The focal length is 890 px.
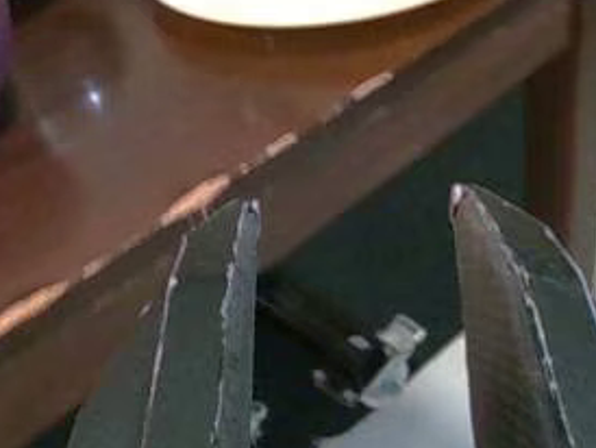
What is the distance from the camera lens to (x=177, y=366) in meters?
0.08

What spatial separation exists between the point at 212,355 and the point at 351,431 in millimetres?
955

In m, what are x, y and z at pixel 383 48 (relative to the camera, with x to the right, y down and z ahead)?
(0.038, -0.079, 0.390)

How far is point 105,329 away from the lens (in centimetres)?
34.2

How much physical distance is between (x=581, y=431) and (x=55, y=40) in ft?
1.34

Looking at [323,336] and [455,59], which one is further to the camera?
[323,336]

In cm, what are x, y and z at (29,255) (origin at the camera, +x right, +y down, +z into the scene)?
(-9.9, 1.1, 32.7)

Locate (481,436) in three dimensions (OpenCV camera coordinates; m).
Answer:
(0.018, 0.021, 0.091)

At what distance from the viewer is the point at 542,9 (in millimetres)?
438

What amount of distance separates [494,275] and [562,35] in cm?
41.5

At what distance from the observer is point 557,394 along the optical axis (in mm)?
75

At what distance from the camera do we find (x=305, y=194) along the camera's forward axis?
0.38 meters

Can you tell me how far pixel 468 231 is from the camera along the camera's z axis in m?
0.10

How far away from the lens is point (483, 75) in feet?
1.42

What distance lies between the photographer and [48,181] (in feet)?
1.17

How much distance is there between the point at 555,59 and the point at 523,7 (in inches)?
3.67

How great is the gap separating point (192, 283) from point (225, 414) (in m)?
0.01

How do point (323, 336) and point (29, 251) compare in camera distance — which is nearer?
point (29, 251)

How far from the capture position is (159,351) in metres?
0.08

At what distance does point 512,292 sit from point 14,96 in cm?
36.0
